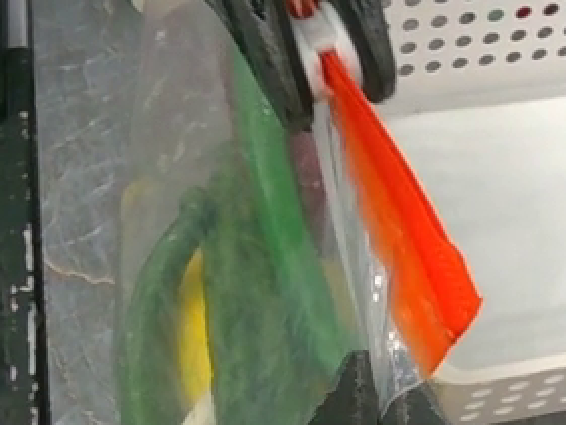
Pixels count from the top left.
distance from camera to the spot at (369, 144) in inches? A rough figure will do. 5 in.
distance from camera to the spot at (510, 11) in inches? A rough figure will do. 17 in.
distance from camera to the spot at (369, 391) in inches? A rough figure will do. 5 in.
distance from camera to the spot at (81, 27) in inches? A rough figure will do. 20 in.
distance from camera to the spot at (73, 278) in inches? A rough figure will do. 17 in.
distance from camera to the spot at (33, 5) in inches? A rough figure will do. 21 in.
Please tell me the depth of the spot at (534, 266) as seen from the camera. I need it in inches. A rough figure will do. 16 in.
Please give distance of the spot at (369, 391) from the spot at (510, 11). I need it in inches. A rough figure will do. 14 in.
